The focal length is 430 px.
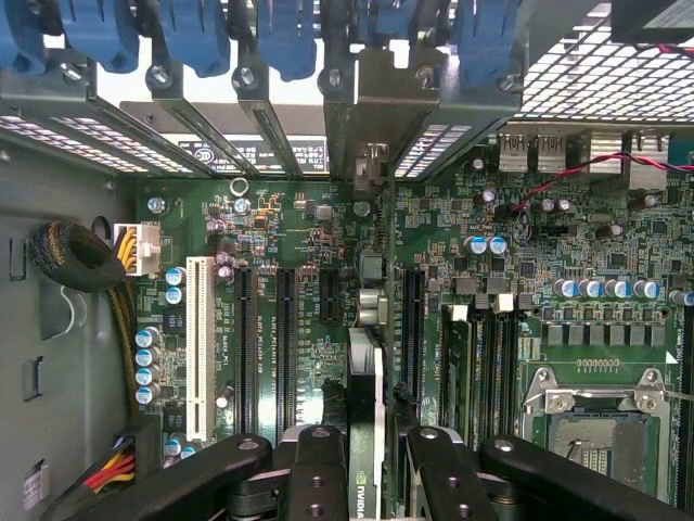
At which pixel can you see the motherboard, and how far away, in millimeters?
(271,232), 209 millimeters

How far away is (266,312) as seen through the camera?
0.210 meters

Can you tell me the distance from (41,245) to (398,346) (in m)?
0.153

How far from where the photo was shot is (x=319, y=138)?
0.452 feet

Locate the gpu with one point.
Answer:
[362, 413]

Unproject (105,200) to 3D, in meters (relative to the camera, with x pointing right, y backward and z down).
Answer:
(-0.110, -0.193, -0.030)

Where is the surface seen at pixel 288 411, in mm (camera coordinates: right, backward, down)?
(-28, -211, 72)

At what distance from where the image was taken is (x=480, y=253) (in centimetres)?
21.1

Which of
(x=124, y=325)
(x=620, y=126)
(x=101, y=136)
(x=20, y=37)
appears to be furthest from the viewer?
(x=124, y=325)

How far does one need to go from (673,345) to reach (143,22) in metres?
0.262

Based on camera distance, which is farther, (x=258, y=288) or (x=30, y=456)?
(x=258, y=288)

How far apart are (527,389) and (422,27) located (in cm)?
18.1

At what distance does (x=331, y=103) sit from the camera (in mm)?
105

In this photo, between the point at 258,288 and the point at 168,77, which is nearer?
the point at 168,77

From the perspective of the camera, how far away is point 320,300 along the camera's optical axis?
20.9cm

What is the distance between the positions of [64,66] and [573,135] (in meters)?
0.188

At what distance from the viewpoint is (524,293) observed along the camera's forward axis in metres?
0.212

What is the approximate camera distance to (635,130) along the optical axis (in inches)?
7.04

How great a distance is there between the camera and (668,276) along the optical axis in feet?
0.702
